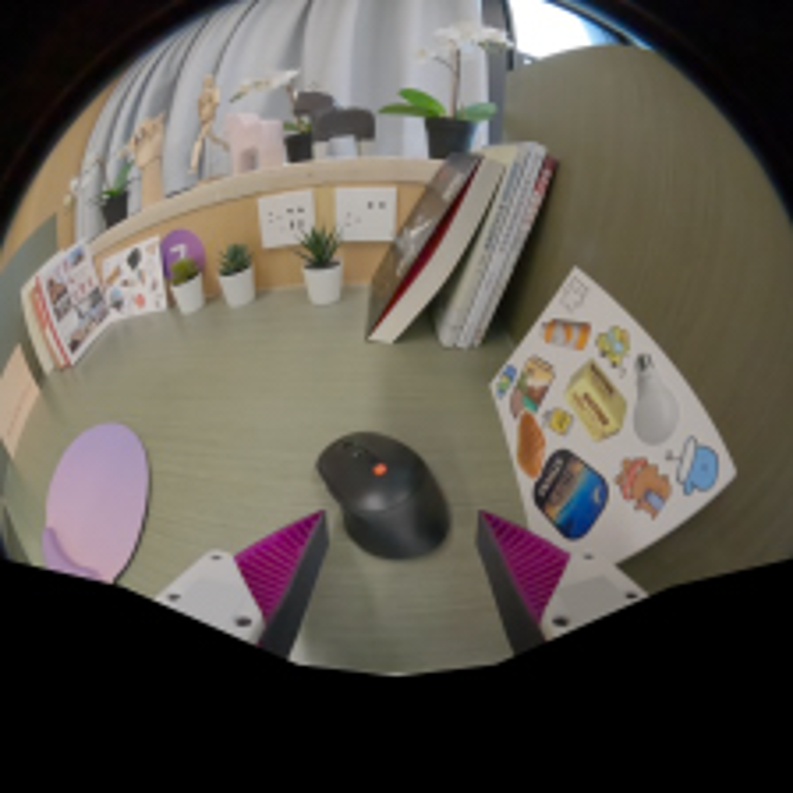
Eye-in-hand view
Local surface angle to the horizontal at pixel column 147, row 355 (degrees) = 0
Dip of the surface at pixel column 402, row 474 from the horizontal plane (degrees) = 8
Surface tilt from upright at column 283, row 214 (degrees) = 2
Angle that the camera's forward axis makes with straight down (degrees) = 46
